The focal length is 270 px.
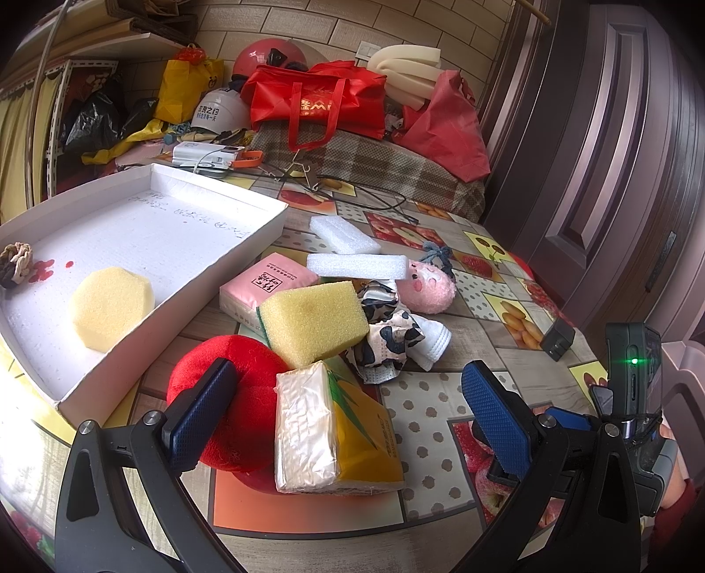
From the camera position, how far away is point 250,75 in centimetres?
54.5

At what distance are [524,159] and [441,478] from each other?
36.66 inches

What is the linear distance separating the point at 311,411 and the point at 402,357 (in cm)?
9.1

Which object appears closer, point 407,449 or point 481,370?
point 481,370

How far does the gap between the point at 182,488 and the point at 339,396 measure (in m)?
0.070

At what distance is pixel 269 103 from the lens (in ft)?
1.860

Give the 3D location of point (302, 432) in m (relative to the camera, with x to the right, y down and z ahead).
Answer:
(-0.017, 0.053, 0.090)

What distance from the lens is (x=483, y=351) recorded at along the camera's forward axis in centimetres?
26.0

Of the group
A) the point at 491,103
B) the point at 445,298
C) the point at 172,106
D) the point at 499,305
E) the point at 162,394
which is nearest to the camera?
the point at 162,394

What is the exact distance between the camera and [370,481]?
8.8cm

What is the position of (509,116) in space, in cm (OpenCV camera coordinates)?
(55.5, -59.6, 67.9)

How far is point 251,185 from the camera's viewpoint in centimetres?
44.4

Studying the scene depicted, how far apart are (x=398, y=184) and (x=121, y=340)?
0.767 m

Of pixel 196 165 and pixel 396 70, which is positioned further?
pixel 396 70

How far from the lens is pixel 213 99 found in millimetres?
615

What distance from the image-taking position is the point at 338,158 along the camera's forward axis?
27.30 inches

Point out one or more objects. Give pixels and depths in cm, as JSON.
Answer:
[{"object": "pink plush", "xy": [429, 287], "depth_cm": 25.9}, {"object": "yellow tissue pack", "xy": [334, 432], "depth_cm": 8.8}, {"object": "yellow sponge", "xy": [315, 321], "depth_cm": 14.6}, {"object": "pink tissue pack", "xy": [264, 282], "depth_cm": 19.5}, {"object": "white tray", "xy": [247, 246], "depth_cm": 22.3}, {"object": "red plush toy", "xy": [255, 404], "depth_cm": 10.4}]

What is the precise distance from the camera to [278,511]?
9.8 cm
